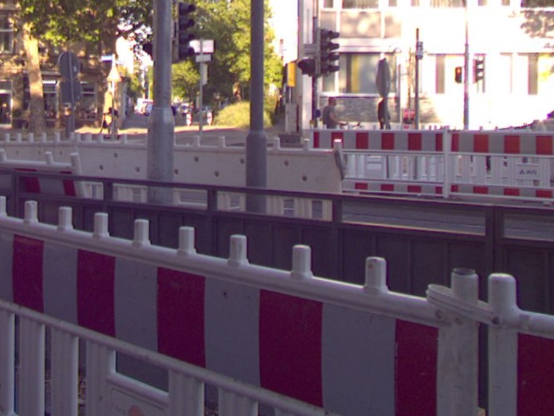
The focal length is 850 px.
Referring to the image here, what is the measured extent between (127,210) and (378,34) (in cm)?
3336

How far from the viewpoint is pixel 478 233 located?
1075 centimetres

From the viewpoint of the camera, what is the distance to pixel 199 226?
10690mm

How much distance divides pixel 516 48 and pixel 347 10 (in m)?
8.80

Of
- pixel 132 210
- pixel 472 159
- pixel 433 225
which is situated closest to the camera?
pixel 132 210

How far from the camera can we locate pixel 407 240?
1003cm

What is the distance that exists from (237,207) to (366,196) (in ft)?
8.01

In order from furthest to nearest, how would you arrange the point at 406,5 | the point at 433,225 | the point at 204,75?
1. the point at 406,5
2. the point at 204,75
3. the point at 433,225

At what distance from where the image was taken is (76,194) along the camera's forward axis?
5.00 m

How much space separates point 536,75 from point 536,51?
43.6 inches

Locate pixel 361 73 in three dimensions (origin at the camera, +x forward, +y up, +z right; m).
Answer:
(39.17, 5.92, 3.72)

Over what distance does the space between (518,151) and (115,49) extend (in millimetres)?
39763

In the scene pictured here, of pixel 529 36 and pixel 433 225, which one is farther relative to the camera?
pixel 529 36

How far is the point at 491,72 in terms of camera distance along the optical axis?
38.7m

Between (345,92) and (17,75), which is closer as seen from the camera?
(345,92)

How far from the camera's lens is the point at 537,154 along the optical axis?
39.5 feet

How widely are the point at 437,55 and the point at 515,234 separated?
94.0 feet

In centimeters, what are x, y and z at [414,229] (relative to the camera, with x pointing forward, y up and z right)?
(1103, -23, 162)

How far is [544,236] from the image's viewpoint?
430 inches

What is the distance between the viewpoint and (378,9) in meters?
38.4

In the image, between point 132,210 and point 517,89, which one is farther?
point 517,89

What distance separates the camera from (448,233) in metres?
10.8

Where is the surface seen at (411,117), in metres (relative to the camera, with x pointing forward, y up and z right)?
(36.45, 3.70, 5.43)
